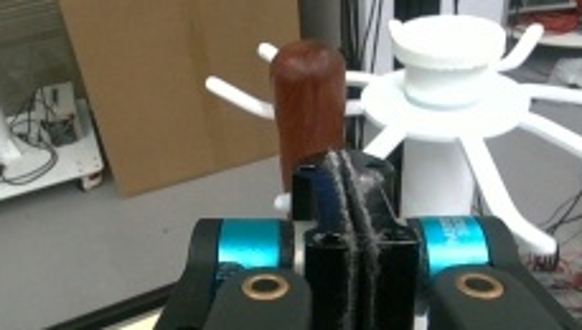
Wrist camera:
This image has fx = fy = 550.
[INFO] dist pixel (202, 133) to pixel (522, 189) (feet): 3.6
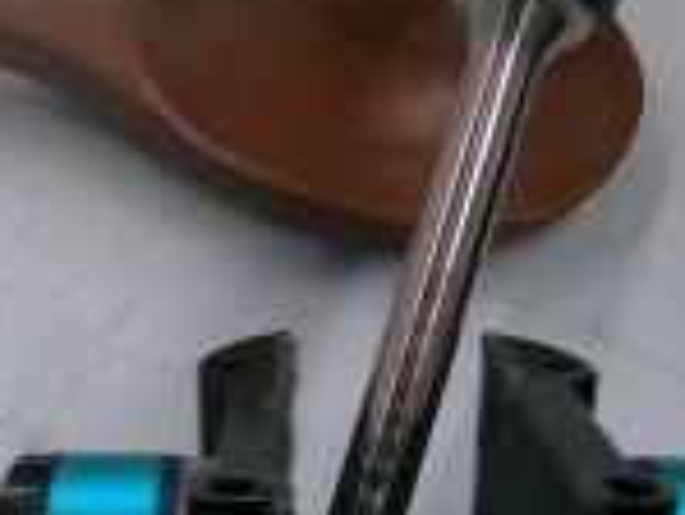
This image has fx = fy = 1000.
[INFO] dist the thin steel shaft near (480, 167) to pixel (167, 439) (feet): 0.2
